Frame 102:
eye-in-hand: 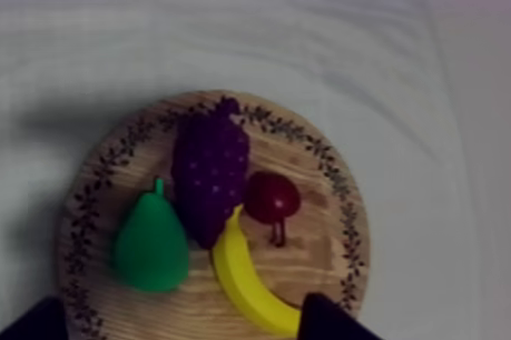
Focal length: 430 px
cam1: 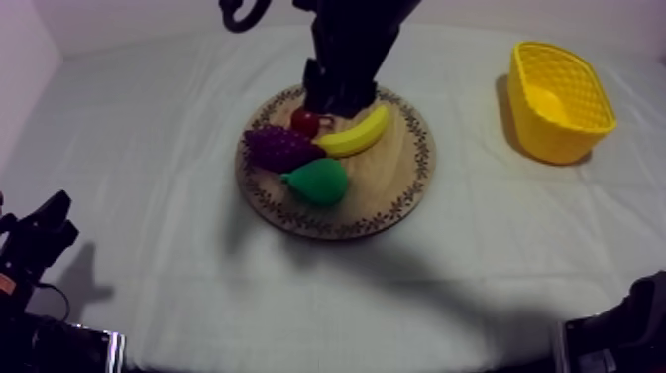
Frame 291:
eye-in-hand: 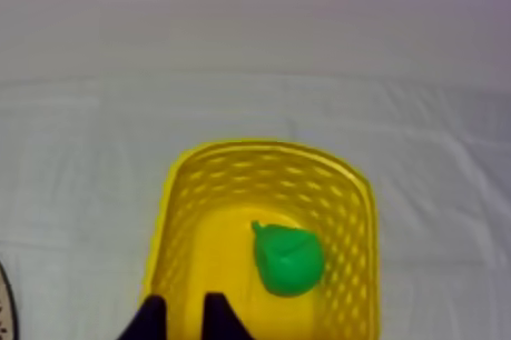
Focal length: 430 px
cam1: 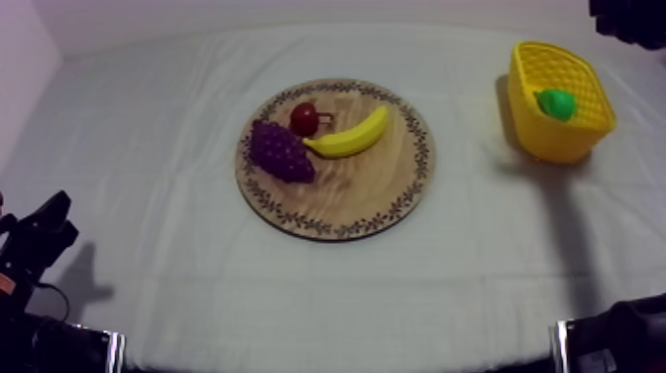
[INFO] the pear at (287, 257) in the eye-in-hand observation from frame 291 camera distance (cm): 37.3
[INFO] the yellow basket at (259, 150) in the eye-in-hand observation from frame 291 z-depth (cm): 37.1
